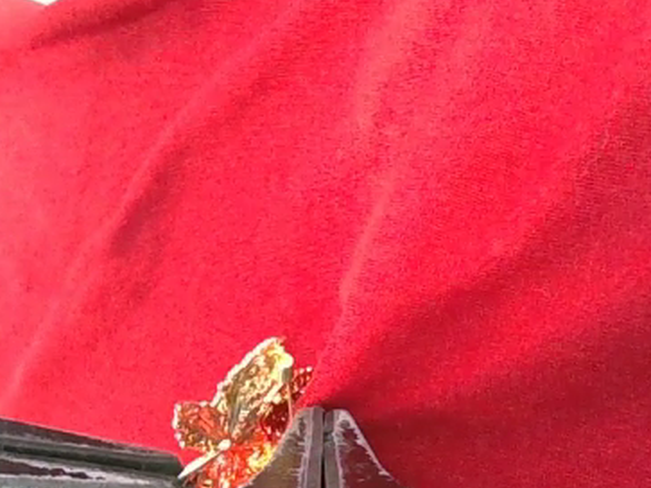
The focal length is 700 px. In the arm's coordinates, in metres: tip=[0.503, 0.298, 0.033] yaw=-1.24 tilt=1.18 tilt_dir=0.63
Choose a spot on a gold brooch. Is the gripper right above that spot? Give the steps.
Gold brooch: pixel (235, 431)
Where the gripper would land: (335, 428)
Error right in the image ≈ -0.014 m
Error up in the image ≈ -0.001 m
Image right, in the arm's axes = (cos(yaw), sin(yaw)) = (cos(-1.24), sin(-1.24)) = (0.325, -0.946)
Image up, in the arm's axes = (-sin(yaw), cos(yaw)) = (0.946, 0.325)
Move = error right × image right + error up × image up = -0.014 × (0.325, -0.946) + (-0.001) × (0.946, 0.325) = (-0.005, 0.013) m
New position = tip + move = (0.503, 0.298) + (-0.005, 0.013) = (0.498, 0.311) m
Distance to move = √((-0.005)² + 0.013²) = 0.014 m
Lined up (within 0.02 m)? 0.014 < 0.02, so yes
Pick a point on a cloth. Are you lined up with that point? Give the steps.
Cloth: pixel (542, 173)
Where the gripper would land: (335, 428)
Error right in the image ≈ 0.050 m
Error up in the image ≈ 0.044 m
Image right, in the arm's axes = (cos(yaw), sin(yaw)) = (cos(-1.24), sin(-1.24)) = (0.325, -0.946)
Image up, in the arm's axes = (-sin(yaw), cos(yaw)) = (0.946, 0.325)
Move = error right × image right + error up × image up = 0.050 × (0.325, -0.946) + 0.044 × (0.946, 0.325) = (0.058, -0.033) m
New position = tip + move = (0.503, 0.298) + (0.058, -0.033) = (0.561, 0.265) m
Distance to move = √(0.058² + (-0.033)²) = 0.067 m
Lined up (within 0.02 m)? 0.067 ≥ 0.02, so no
